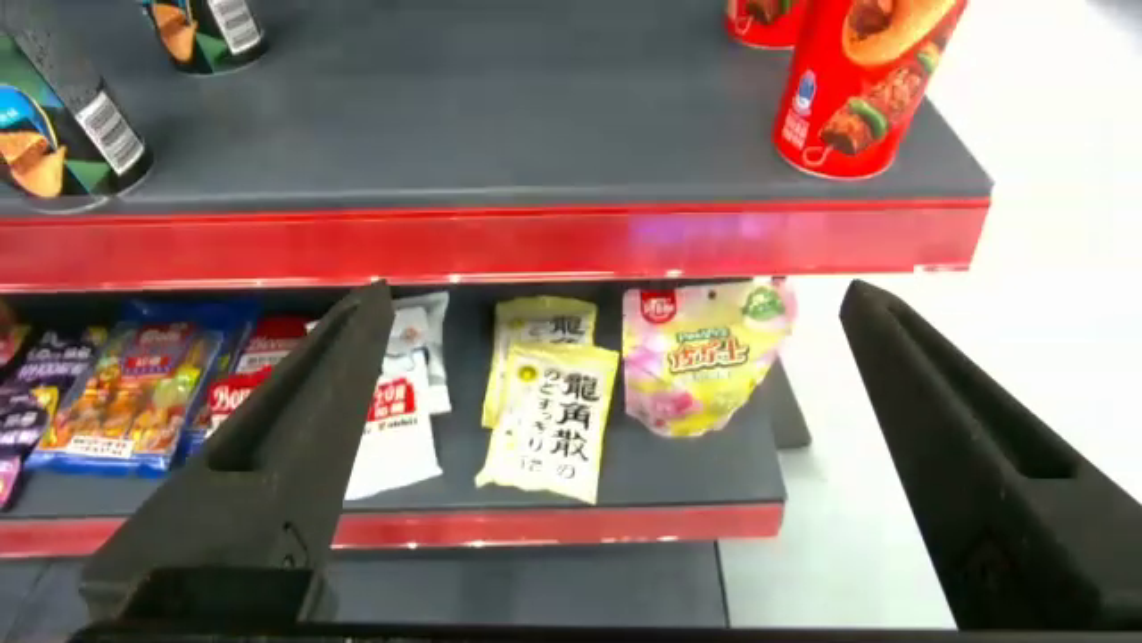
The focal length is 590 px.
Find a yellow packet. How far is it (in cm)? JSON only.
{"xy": [545, 445], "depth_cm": 65.4}
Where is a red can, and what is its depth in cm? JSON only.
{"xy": [875, 41], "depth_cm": 25.6}
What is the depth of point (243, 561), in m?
0.069
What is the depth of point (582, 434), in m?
0.664
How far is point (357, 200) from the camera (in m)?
0.303
